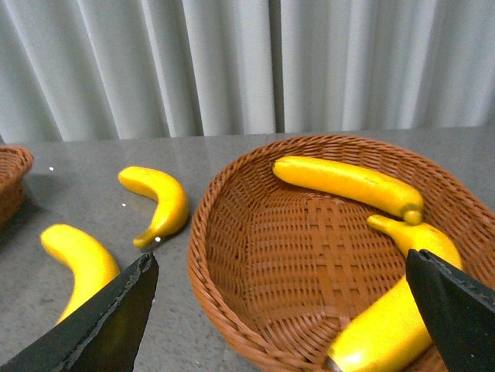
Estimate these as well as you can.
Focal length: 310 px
Query: would 10 inches of forward travel leave the gripper short of the rough woven wicker basket at (x=288, y=263)
Yes or no?
Result: no
Query: On which side, left or right, of the fingers is the rough woven wicker basket at (x=288, y=263)?
Result: right
Query: How far apart sideways are the gripper tips and the yellow banana at (x=151, y=184), and in what direction?
Result: 5.5 inches left
